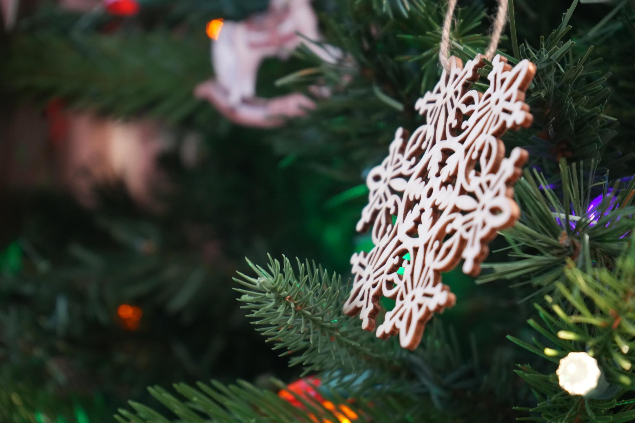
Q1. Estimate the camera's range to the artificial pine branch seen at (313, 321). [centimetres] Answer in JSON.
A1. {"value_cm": 20.5}

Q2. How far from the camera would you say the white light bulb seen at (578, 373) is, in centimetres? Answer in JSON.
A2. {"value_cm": 18.1}

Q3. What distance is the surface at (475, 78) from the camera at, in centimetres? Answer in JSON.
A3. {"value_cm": 21.1}

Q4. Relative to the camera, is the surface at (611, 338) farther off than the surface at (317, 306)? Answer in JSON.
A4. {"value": false}

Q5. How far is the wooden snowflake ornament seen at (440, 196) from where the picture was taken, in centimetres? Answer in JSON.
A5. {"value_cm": 20.9}

